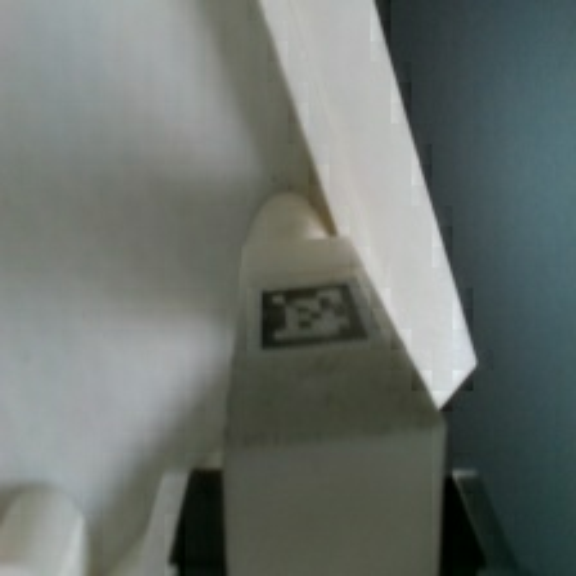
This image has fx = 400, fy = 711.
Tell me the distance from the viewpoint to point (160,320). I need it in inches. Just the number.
5.9

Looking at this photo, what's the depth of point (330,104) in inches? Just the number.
4.6

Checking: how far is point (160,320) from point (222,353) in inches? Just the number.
0.9

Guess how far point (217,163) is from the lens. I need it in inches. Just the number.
5.6

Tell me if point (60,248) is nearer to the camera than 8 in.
yes

